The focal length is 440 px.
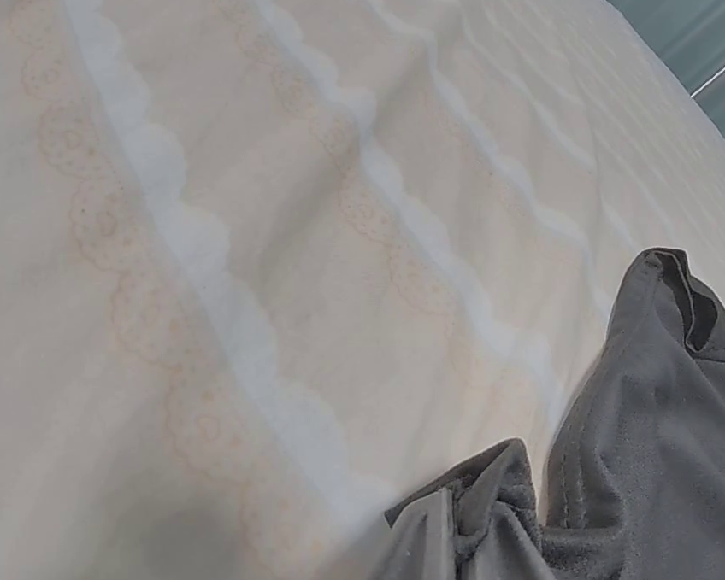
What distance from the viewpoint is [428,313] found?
137mm

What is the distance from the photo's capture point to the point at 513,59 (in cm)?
27.7

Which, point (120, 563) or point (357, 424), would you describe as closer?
point (120, 563)

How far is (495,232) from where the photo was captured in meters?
0.17

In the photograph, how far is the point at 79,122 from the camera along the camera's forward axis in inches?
4.41

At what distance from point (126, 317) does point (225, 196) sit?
0.04m

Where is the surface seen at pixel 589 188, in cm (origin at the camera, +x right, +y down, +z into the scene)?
(12.9, -6.0, 23.0)

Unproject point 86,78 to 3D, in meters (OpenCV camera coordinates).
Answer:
(-0.086, -0.062, 0.119)

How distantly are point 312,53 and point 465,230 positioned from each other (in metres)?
0.10

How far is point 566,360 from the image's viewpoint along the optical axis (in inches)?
5.96

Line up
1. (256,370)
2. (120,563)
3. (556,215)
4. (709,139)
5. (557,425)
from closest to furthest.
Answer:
(120,563) → (256,370) → (557,425) → (556,215) → (709,139)

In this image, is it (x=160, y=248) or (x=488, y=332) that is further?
(x=488, y=332)

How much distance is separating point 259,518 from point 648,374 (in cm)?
15.2

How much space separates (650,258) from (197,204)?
23.4cm

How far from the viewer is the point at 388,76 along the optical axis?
185 mm

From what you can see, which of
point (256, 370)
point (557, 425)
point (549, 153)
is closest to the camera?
point (256, 370)

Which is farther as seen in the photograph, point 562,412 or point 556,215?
point 556,215

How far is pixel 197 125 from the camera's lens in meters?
0.13

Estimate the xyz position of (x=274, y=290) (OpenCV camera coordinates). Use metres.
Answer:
(-0.023, 0.000, 0.117)

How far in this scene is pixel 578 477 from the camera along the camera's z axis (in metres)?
0.12

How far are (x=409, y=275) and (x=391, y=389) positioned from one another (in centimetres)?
3.9

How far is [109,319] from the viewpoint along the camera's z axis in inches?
3.76

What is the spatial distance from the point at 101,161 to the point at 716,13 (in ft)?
5.56
